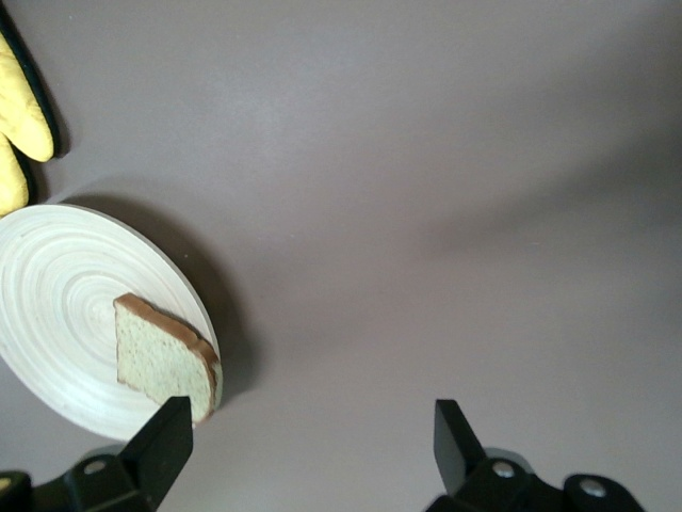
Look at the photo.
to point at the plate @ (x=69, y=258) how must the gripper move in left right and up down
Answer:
11.0 in left, then 1.1 in up
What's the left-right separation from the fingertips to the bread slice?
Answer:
6.6 in left
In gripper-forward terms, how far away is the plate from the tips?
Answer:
approx. 11.0 in
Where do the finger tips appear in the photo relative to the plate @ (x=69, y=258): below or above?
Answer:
below
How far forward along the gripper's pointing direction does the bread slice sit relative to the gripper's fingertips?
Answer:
approx. 9.9 in
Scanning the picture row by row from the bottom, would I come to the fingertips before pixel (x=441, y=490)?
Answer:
no
